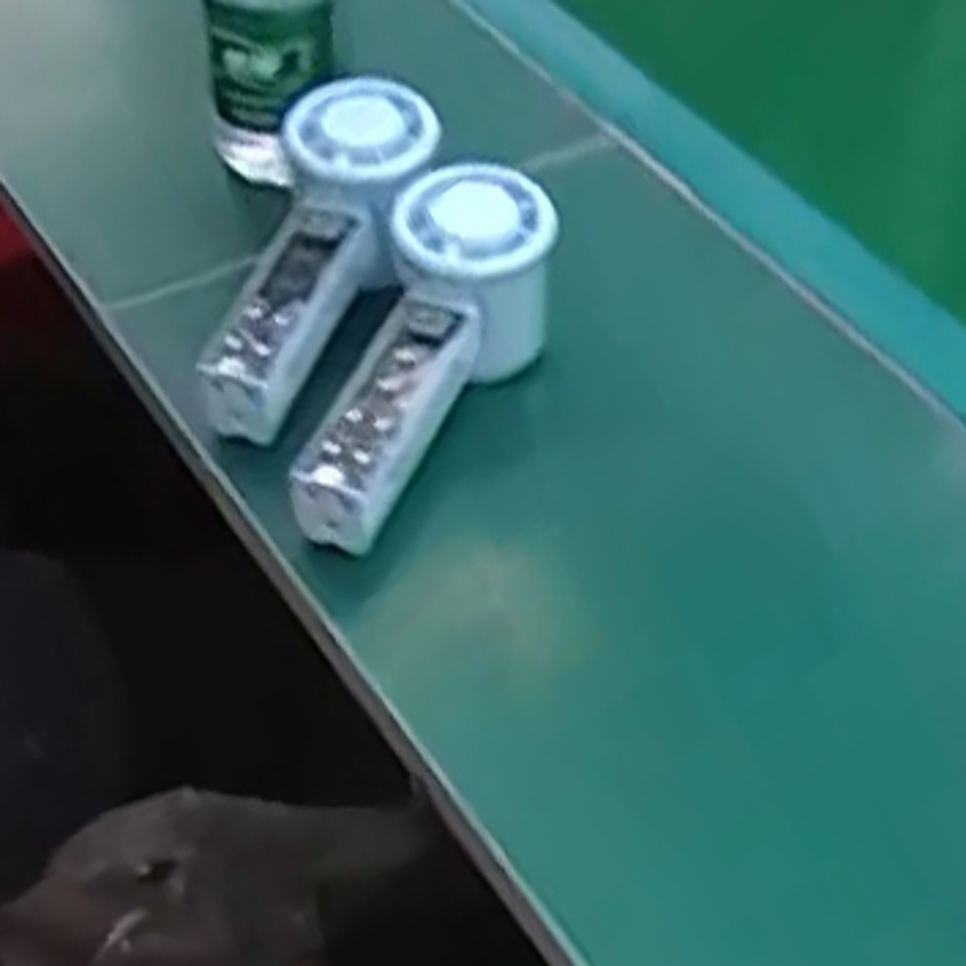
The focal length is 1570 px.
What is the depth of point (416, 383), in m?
0.533
